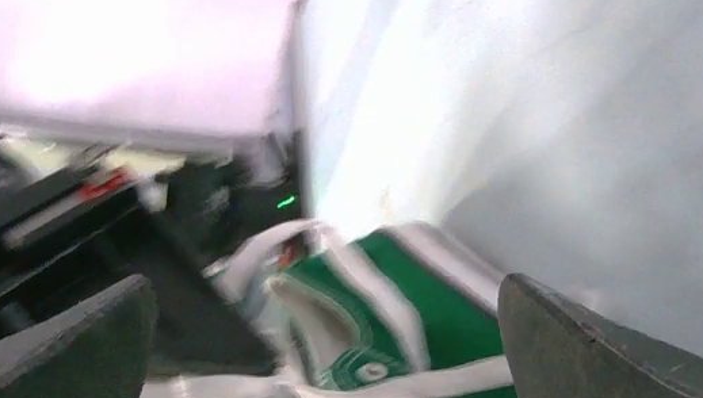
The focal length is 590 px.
Operator: Let me know the depth of the shoe at [432, 317]. (in millimetres)
Robot: That's 210 millimetres.
Operator: What's the range from the camera to the surface at [379, 171], in millimetres?
Robot: Depth: 379 millimetres.
Operator: Along the viewing direction, how far away is the surface at [390, 99], in millimetres?
Robot: I'd estimate 371 millimetres.
Operator: Depth of the surface at [156, 224] from the viewer, in millimetres?
Robot: I'd estimate 220 millimetres.
Operator: Need the farther of the surface at [382, 209] and the surface at [241, 328] from the camera.
Robot: The surface at [382, 209], by depth.
